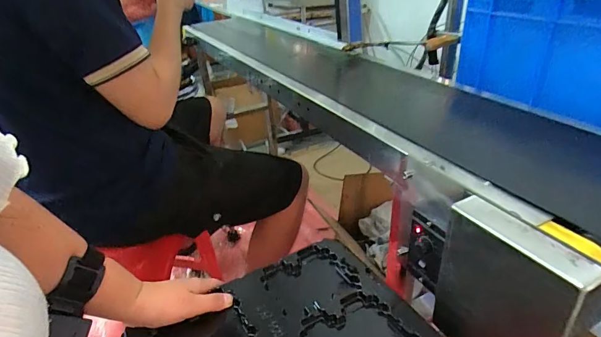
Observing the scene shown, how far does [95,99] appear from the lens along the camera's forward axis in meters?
0.631

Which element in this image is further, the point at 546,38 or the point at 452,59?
the point at 452,59

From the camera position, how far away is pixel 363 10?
2155mm

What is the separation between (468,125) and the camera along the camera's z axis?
2.213ft

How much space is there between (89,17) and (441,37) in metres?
0.836

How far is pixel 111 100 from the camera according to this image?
0.627m

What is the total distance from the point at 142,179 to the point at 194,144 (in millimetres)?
153

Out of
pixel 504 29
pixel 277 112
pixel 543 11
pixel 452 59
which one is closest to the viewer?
pixel 543 11

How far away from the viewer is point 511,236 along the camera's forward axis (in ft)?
1.043

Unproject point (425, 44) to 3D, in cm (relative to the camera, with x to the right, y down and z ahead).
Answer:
(32.7, -32.7, 99.1)

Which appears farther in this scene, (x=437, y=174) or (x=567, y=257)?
(x=437, y=174)

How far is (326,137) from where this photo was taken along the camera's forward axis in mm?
2165

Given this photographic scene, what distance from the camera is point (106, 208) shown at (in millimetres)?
741

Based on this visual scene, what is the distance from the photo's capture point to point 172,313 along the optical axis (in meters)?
0.418

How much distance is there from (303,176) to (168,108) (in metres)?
0.453

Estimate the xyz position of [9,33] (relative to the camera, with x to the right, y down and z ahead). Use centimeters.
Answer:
(-40.3, -18.8, 52.4)

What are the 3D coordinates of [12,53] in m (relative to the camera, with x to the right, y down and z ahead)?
(-0.413, -0.166, 0.542)

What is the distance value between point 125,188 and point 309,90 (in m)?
0.406

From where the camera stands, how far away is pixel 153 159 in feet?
2.443

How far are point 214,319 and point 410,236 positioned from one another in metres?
0.265

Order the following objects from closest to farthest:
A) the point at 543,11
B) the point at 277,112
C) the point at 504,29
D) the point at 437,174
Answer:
the point at 437,174 → the point at 543,11 → the point at 504,29 → the point at 277,112

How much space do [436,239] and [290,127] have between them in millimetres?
1926

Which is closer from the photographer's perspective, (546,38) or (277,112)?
(546,38)
